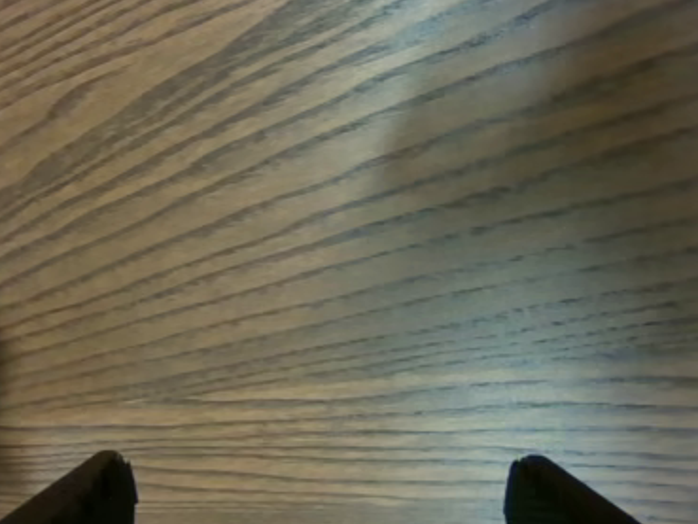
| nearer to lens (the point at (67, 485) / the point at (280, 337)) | the point at (67, 485) |
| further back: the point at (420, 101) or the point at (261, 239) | the point at (261, 239) |
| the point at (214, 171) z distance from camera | 19 cm |
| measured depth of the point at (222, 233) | 20 cm |
